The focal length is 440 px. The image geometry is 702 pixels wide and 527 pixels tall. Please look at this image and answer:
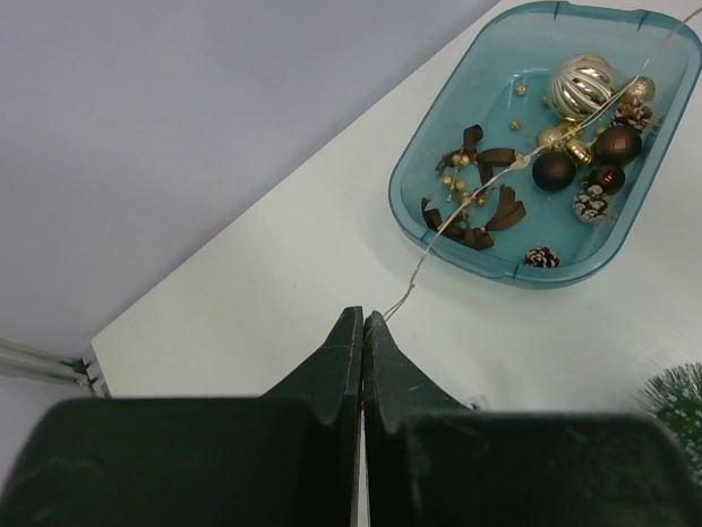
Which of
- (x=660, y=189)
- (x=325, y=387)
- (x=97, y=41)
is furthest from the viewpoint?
(x=660, y=189)

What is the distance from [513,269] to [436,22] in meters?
0.44

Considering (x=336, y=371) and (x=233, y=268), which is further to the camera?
(x=233, y=268)

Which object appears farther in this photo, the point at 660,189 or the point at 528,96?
the point at 528,96

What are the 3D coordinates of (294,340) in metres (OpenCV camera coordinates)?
(-0.070, 0.097, 0.556)

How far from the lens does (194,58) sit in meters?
0.49

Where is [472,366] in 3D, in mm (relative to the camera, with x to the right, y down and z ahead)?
(132, 112, 477)

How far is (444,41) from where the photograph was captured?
2.270 feet

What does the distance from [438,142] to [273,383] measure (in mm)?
362

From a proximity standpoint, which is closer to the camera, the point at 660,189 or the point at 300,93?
the point at 660,189

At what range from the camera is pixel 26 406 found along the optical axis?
56.7cm

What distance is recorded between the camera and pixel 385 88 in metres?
0.69

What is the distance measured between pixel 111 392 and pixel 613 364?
62.3cm

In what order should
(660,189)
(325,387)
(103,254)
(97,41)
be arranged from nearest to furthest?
(325,387), (97,41), (660,189), (103,254)

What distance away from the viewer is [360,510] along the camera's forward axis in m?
0.09

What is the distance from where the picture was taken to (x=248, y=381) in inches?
21.77

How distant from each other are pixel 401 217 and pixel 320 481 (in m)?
0.45

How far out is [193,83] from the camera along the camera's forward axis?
510 millimetres

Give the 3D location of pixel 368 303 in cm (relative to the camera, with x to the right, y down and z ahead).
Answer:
(2.2, 4.9, 54.7)

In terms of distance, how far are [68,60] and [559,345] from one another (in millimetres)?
566

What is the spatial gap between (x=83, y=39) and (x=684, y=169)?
64.8 cm

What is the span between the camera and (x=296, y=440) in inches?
1.49

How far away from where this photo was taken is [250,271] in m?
0.62
